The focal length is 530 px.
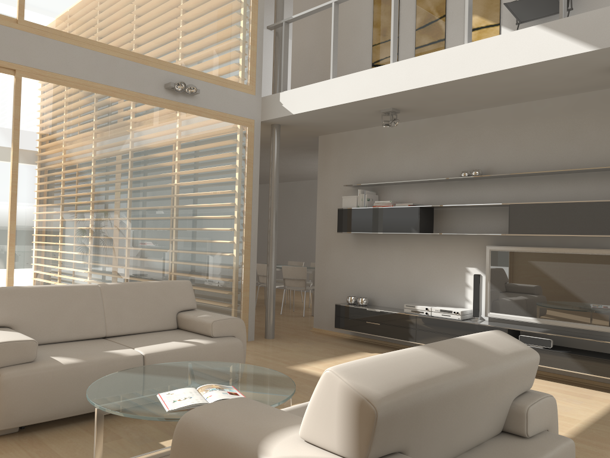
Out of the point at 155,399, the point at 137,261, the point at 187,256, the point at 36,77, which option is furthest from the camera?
the point at 187,256

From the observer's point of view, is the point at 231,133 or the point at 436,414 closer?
the point at 436,414

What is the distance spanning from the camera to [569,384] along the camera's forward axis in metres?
4.83

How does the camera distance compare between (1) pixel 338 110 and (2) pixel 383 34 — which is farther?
(2) pixel 383 34

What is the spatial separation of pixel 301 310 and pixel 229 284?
11.1 feet

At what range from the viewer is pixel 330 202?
7163mm

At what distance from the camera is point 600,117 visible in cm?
485

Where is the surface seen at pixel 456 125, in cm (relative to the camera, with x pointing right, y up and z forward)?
(168, 115, 588)

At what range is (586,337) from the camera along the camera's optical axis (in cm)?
463

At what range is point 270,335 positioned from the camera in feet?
21.7

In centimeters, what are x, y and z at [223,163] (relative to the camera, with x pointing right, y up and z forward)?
(-95, 76, 614)

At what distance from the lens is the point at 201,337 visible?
4.35 m

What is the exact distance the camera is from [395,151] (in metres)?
6.43

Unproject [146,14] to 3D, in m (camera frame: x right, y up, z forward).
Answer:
(-1.63, 2.21, 5.45)

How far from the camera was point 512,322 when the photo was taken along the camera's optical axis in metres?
5.35

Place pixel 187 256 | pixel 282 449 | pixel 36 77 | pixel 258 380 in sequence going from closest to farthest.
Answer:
pixel 282 449, pixel 258 380, pixel 36 77, pixel 187 256

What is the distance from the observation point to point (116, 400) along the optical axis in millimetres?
2797

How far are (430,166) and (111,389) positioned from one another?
14.2 ft

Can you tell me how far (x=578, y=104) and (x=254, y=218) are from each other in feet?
12.1

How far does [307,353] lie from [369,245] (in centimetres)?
164

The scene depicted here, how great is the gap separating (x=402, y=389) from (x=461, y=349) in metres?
0.55

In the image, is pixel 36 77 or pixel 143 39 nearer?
pixel 36 77

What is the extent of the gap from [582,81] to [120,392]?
4.42 m
